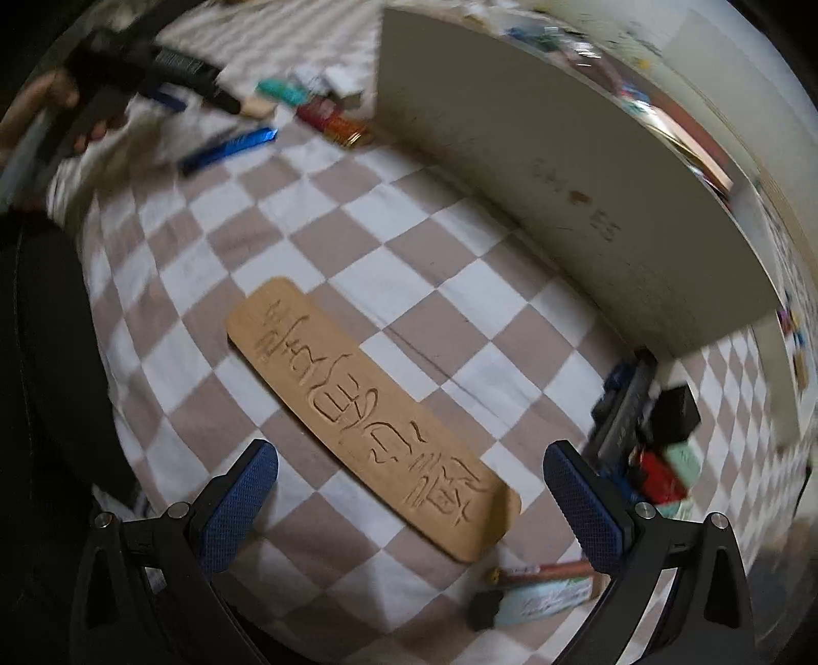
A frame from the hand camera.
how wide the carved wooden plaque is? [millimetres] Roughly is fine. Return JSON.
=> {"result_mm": 43}
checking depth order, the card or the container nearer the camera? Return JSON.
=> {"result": "card"}
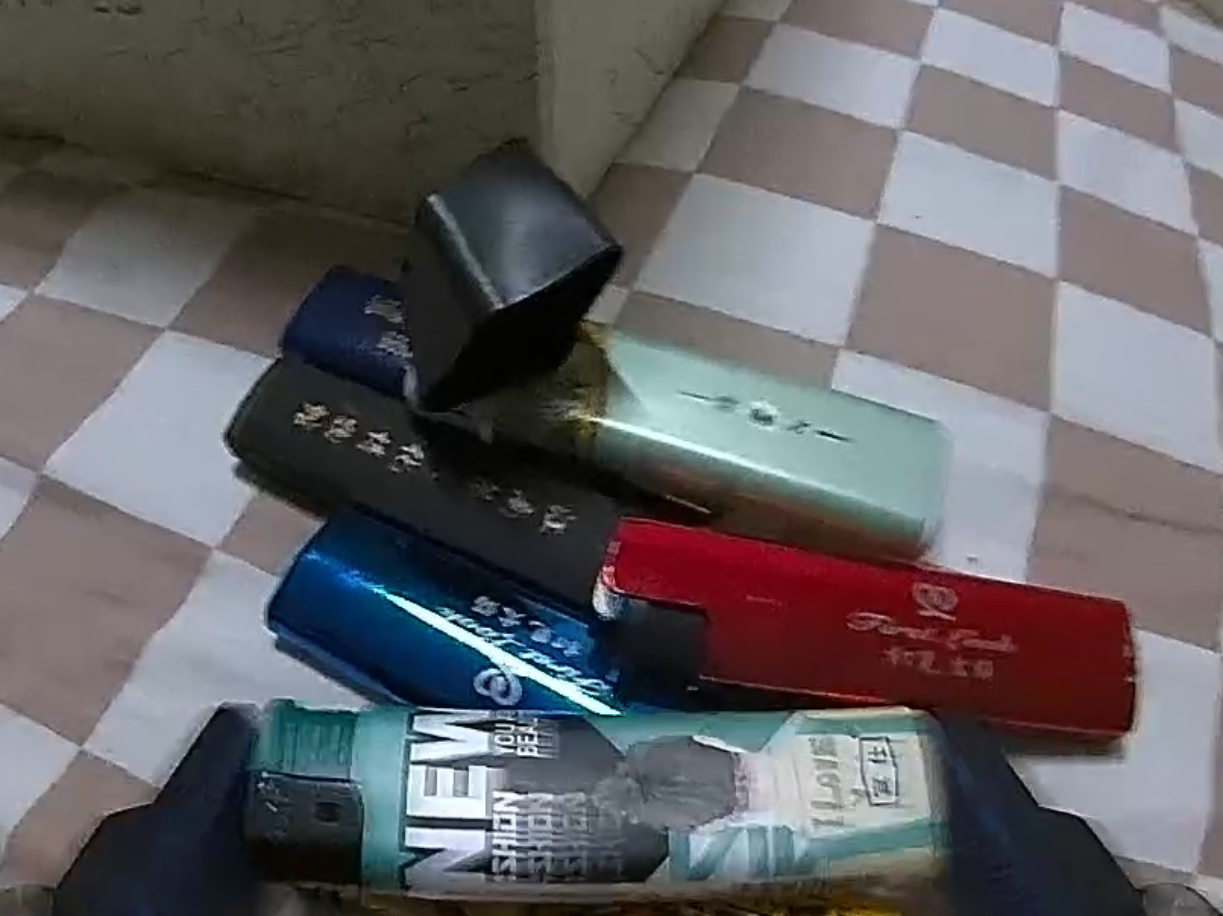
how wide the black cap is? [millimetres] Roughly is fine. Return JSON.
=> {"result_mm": 32}
